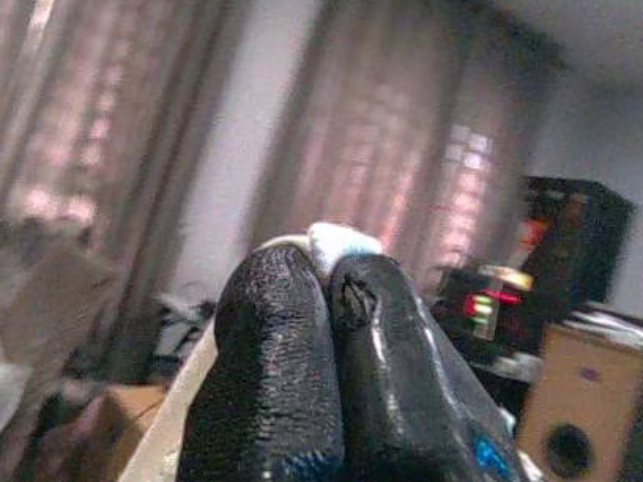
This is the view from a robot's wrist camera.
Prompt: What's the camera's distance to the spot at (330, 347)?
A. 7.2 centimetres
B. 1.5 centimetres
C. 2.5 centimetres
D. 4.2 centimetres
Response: A.

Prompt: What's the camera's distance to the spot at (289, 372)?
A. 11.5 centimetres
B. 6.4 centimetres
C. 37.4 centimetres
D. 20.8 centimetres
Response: B.

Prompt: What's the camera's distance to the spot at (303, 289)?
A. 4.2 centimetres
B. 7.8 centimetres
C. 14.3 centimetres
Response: B.

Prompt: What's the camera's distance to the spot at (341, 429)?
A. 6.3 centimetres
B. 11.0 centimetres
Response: A.

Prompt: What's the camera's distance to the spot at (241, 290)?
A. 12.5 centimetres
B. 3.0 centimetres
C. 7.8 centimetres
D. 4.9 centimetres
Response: C.

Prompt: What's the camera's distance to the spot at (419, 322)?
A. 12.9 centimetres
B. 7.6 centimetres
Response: B.

